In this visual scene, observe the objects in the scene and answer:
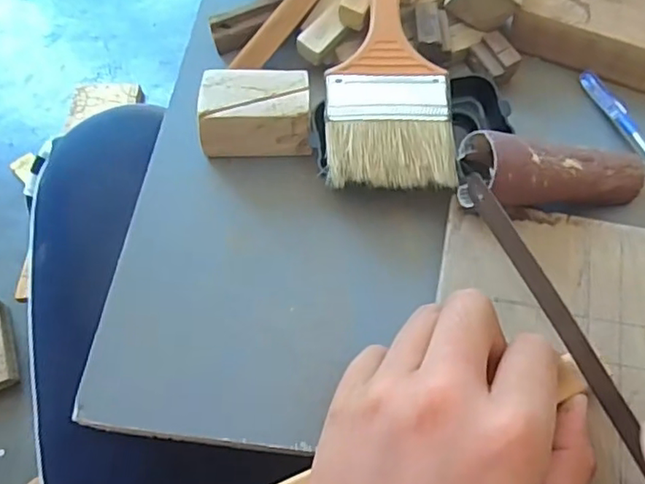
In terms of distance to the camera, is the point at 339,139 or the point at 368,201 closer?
the point at 339,139

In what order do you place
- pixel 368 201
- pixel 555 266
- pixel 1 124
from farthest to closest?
pixel 1 124
pixel 368 201
pixel 555 266

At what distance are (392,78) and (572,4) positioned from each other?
5.09 inches

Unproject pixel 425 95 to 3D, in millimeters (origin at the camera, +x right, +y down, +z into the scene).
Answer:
(57, -81, 319)

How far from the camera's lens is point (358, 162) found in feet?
1.010

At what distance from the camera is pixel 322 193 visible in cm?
35.0

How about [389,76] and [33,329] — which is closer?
[389,76]

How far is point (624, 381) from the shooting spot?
0.268m

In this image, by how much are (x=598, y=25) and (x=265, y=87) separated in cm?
20.3

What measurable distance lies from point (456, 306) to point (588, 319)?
0.092 m

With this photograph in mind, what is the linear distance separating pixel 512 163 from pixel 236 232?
157mm

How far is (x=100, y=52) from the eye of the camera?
107.3 cm

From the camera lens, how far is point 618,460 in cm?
25.3

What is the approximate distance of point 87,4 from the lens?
44.74 inches

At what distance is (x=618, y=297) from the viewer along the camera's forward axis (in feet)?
0.935

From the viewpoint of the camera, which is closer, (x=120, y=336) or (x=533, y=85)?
(x=120, y=336)

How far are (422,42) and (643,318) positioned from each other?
0.195 m

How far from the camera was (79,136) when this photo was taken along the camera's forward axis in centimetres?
42.3

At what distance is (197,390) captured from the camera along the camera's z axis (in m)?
0.313

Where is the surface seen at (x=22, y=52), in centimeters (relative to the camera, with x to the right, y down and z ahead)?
(-56.4, -35.7, 109.6)

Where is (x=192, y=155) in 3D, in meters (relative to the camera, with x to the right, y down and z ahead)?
(-0.078, -0.052, 0.353)

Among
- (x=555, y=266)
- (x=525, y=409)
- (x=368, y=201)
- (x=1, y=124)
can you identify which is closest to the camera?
(x=525, y=409)

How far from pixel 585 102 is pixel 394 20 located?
130mm
